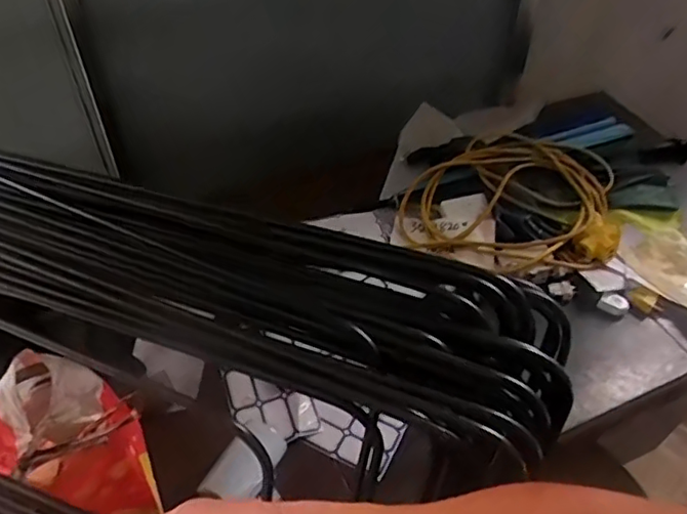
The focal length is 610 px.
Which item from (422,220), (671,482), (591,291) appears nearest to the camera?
(591,291)

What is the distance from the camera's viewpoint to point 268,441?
0.807 m

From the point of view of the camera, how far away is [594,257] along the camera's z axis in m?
1.066

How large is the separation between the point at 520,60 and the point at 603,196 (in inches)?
12.35

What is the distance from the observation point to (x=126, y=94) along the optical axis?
114.2 cm

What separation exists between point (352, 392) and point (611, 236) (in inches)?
28.08

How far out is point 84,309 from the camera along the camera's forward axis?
0.573 m

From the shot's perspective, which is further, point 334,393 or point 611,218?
point 611,218

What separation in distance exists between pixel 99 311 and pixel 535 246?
28.79 inches

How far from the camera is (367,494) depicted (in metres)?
0.815

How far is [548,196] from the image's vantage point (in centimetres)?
116.4

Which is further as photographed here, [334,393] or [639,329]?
[639,329]

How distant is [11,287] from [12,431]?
0.158 metres

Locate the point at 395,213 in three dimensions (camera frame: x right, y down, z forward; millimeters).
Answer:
(95, -80, 1119)

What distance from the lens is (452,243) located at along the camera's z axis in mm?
1060

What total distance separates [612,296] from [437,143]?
457 millimetres

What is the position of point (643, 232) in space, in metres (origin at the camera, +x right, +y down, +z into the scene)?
(0.540, -0.043, 1.101)

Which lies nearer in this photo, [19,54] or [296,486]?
[296,486]

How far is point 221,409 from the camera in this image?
863 millimetres

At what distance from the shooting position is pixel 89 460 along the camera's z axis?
581 millimetres

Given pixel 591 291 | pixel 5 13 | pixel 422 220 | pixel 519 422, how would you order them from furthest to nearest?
pixel 5 13 > pixel 422 220 > pixel 591 291 > pixel 519 422

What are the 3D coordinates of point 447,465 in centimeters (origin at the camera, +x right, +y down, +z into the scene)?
(8.9, 17.9, 52.4)

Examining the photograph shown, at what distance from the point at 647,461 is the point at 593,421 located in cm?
87.3
